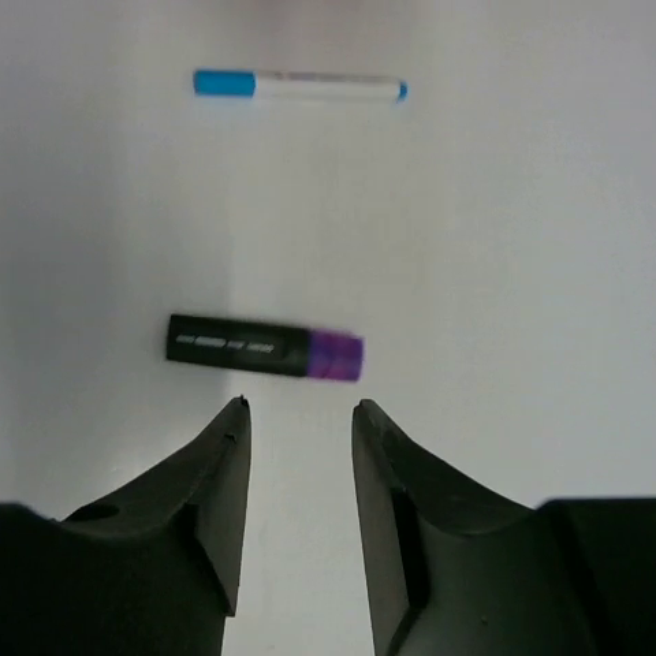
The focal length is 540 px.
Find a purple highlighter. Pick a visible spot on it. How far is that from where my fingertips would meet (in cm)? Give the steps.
Where the fingertips would meet: at (301, 413), depth: about 14.9 cm
Purple highlighter: at (200, 340), depth: about 26.7 cm
Forward = object depth - fingertip depth = 26.7 - 14.9 = 11.8 cm
Right of the fingertips: about -5.3 cm
Down from the fingertips: about -1.8 cm
Total distance = sqrt(forward^2 + right^2 + down^2) = sqrt(11.8^2 + (-5.3)^2 + (-1.8)^2) = 13.1 cm
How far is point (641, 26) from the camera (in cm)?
38.8
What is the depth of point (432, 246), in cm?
32.6
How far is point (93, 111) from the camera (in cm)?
26.1
